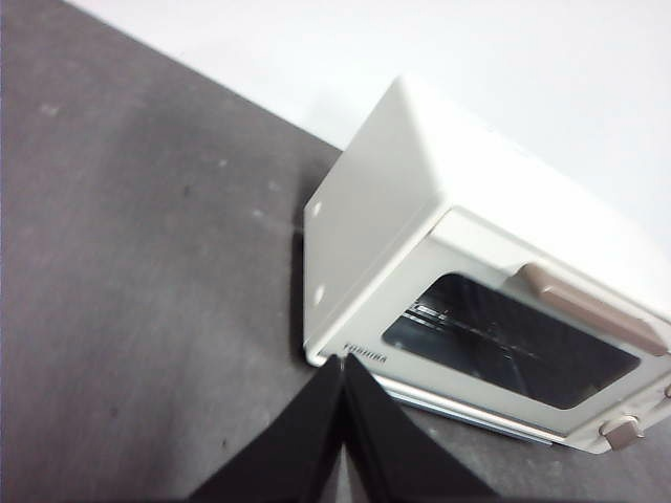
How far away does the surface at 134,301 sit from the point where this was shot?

36.1 cm

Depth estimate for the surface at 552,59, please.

69.0 cm

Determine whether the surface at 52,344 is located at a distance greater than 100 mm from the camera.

Yep

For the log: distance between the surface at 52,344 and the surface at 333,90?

53.2 cm

